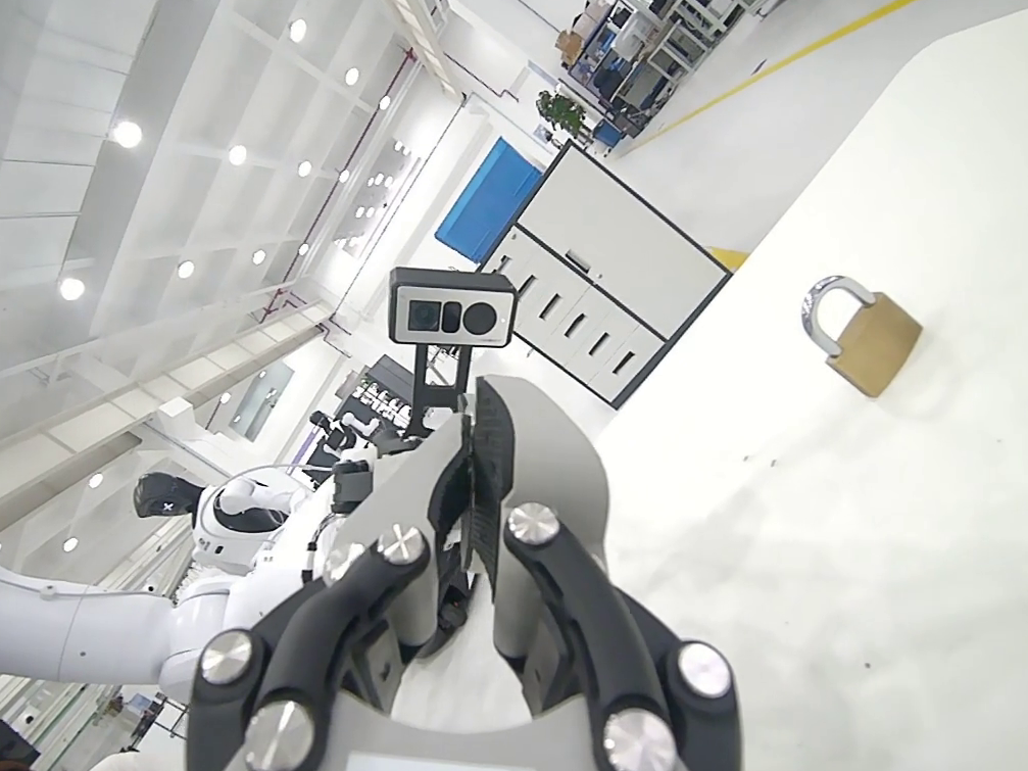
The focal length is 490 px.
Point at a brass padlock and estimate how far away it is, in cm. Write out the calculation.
Position in the image: (880, 334)
Edge pixels: (827, 364), (884, 295)
Apparent size = √((884 − 827)² + (364 − 295)²) = 89 px
Physical size ≈ 4.4 cm
Depth = focal length × physical size / apparent size = 490 × 4.4 / 89 = 24.2 cm
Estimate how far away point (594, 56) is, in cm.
529.7
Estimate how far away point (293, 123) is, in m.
5.072
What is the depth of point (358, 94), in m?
5.735
